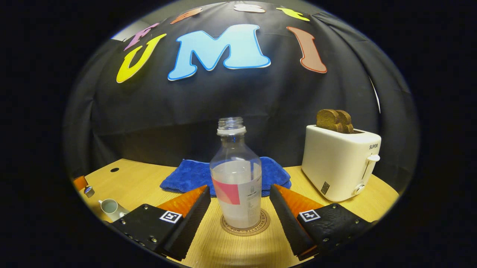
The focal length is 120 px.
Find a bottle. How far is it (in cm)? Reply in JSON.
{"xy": [236, 163], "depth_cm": 10.6}
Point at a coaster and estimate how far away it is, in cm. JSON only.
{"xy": [264, 224], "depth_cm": 15.2}
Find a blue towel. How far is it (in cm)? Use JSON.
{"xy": [189, 177], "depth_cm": 29.3}
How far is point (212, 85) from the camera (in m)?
0.33
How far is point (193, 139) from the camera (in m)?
0.37
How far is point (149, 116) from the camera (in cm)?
34.4
